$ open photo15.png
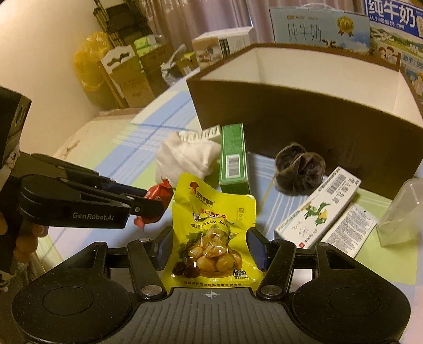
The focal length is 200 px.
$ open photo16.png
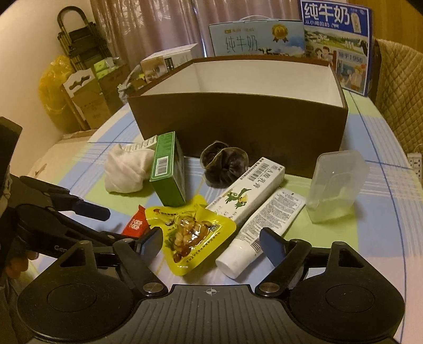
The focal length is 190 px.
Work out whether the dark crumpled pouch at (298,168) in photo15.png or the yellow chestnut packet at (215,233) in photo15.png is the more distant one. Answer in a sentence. The dark crumpled pouch, it's more distant.
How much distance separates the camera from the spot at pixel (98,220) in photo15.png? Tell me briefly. 12.3 cm or so.
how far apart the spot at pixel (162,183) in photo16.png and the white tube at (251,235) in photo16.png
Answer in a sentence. It's about 12.3 cm.
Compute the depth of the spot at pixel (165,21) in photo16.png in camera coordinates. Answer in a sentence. That's 117.2 cm.
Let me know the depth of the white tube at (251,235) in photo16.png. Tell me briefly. 20.0 cm from the camera.
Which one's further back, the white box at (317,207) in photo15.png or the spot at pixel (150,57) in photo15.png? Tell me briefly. The spot at pixel (150,57) in photo15.png.
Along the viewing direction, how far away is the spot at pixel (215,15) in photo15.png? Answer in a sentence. The depth is 125.5 cm.
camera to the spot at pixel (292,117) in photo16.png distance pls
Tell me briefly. Roughly 21.1 cm.
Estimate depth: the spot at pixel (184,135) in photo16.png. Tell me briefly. Approximately 31.7 cm.
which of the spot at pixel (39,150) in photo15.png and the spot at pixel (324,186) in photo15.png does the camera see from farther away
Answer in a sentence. The spot at pixel (39,150) in photo15.png, it's more distant.
